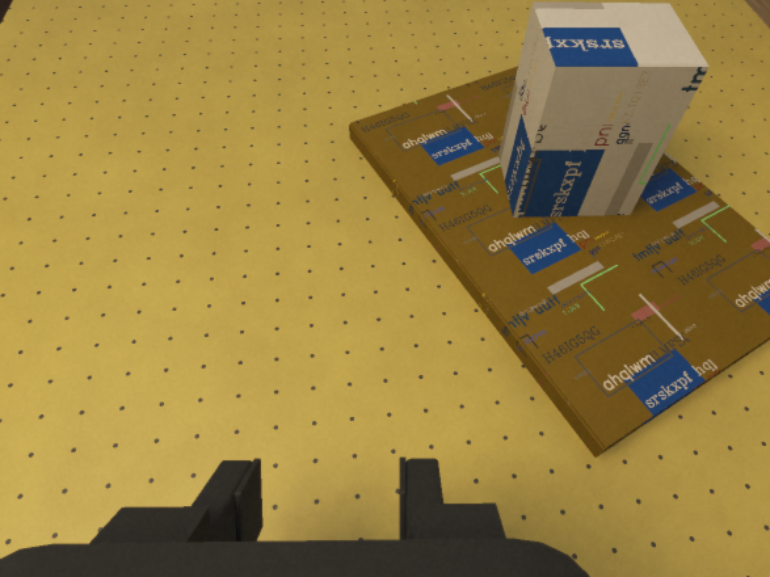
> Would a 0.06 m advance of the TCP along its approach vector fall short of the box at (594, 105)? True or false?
true
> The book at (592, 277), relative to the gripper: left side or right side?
right
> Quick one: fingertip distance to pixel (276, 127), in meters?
0.237 m
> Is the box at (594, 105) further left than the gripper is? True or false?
false
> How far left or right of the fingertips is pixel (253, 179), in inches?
left 2.4 in
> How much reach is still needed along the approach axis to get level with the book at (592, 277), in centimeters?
11.1 cm
